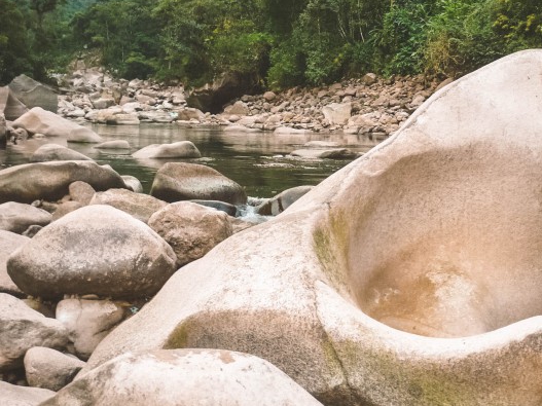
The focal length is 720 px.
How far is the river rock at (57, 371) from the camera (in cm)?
392.6
